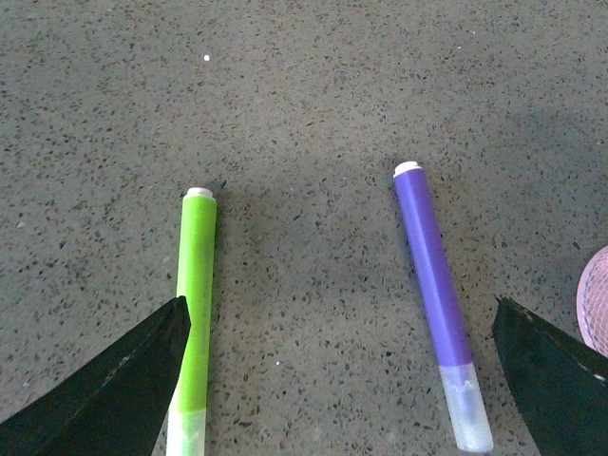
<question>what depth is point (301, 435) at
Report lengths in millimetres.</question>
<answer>Roughly 157 millimetres.</answer>
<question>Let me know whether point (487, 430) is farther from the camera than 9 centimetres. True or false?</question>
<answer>True</answer>
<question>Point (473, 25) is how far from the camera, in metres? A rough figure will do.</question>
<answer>0.22 metres or so.</answer>
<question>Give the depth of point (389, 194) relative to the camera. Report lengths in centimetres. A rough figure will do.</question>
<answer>I'd say 19 centimetres.</answer>
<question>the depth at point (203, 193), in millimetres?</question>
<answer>It's roughly 171 millimetres from the lens.</answer>
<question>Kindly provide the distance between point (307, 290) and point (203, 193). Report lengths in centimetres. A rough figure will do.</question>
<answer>6 centimetres</answer>
